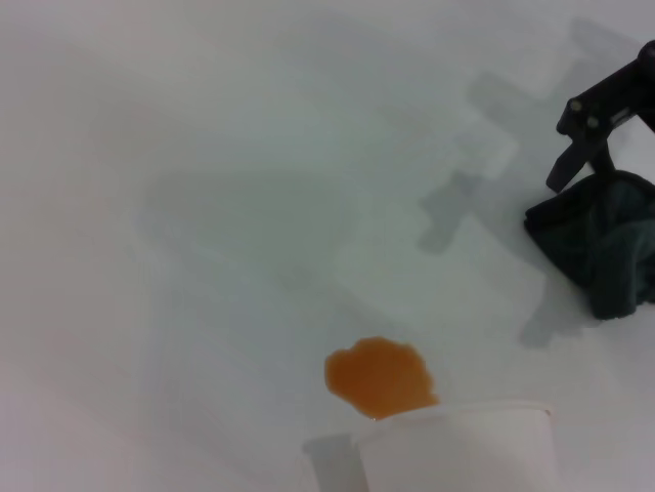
viewer distance to the point at <164, 16>	382 millimetres
point-to-point distance the point at <153, 233>–the rag located at <602, 252>	227 millimetres
the rag located at <602, 252> range from camera	327 millimetres
